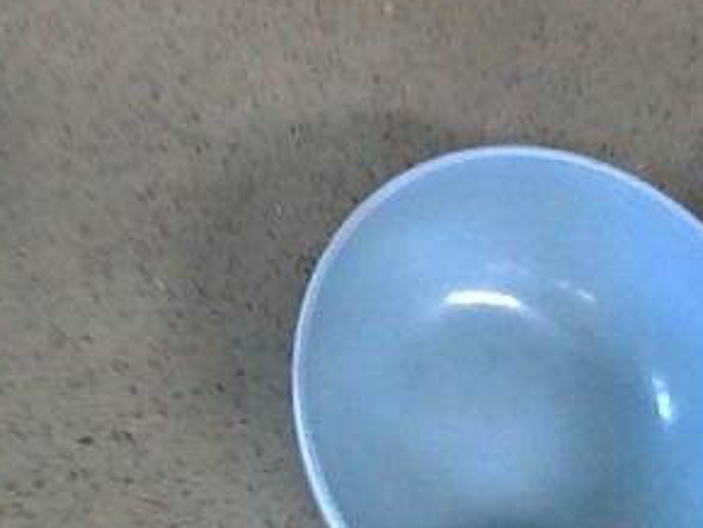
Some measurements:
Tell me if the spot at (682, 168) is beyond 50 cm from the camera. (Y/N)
N
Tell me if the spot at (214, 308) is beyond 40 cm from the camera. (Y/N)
N
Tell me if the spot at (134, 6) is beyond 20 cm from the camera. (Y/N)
Y
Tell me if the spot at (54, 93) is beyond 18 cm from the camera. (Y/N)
Y
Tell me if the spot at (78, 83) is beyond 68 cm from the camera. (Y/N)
N
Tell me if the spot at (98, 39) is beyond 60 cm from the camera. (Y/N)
N
